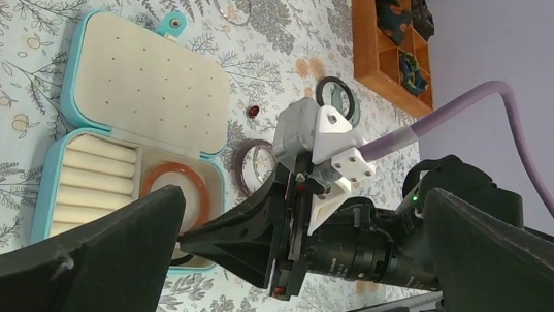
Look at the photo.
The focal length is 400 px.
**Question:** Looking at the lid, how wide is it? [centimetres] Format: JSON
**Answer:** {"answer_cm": 15.0}

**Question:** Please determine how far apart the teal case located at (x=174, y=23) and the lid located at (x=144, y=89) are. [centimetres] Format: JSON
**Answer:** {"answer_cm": 8.0}

